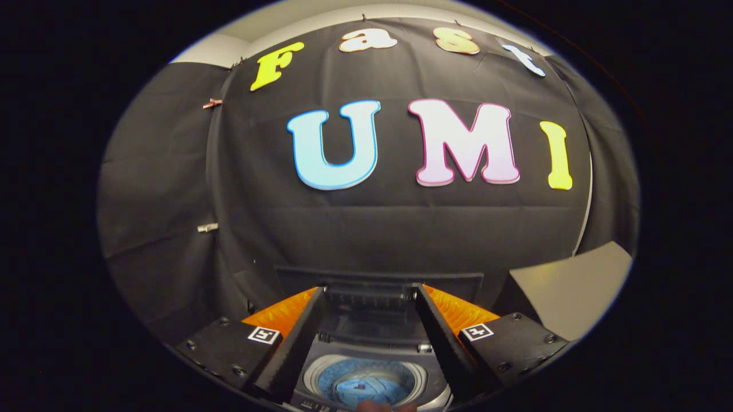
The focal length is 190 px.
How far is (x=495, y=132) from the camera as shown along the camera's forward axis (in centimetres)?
45.0

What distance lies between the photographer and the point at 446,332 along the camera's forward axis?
0.075 metres

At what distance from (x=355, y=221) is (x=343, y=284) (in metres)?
0.335

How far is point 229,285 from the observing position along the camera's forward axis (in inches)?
27.84

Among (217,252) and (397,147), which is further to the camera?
(217,252)

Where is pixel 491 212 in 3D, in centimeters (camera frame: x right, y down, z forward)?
(37.9, -0.4, 51.4)

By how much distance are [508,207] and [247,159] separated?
3.255 feet

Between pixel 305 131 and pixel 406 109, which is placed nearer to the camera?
pixel 406 109

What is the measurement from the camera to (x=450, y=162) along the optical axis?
508mm

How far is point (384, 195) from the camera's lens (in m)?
0.563

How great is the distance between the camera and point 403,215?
0.567 m

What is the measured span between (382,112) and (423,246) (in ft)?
1.657

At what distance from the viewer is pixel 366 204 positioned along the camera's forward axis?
0.578 m

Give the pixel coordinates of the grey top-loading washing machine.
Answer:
[366,372]

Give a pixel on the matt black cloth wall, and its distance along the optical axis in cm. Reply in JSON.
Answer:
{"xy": [401, 229], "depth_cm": 57.8}

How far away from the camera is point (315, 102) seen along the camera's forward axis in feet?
1.730

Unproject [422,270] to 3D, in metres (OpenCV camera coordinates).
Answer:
(0.170, 0.221, 0.596)

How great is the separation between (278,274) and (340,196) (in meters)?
0.353

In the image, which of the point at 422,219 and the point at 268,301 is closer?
the point at 422,219
